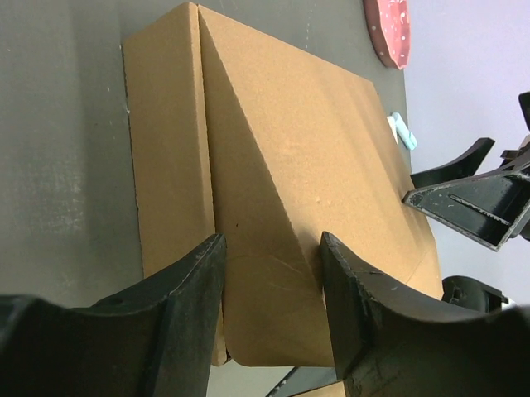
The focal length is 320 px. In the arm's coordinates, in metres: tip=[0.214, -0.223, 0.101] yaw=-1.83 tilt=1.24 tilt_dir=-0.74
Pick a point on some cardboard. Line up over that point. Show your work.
Cardboard: pixel (306, 161)
Where the gripper would land: (271, 240)
Offset right in the image ≈ 0.027 m
Offset up in the image ≈ 0.041 m
Image right, in the arm's axes = (cos(yaw), sin(yaw)) = (cos(-1.83), sin(-1.83)) = (-0.256, -0.967)
Image up, in the arm's axes = (-sin(yaw), cos(yaw)) = (0.967, -0.256)
Move = offset right × image right + offset up × image up = 0.027 × (-0.256, -0.967) + 0.041 × (0.967, -0.256) = (0.033, -0.037) m
New position = tip + move = (0.214, -0.223) + (0.033, -0.037) = (0.247, -0.260) m
Length of the move = √(0.033² + (-0.037)²) = 0.050 m
Lined up before the move (within 0.02 m)? 0.050 ≥ 0.02, so no
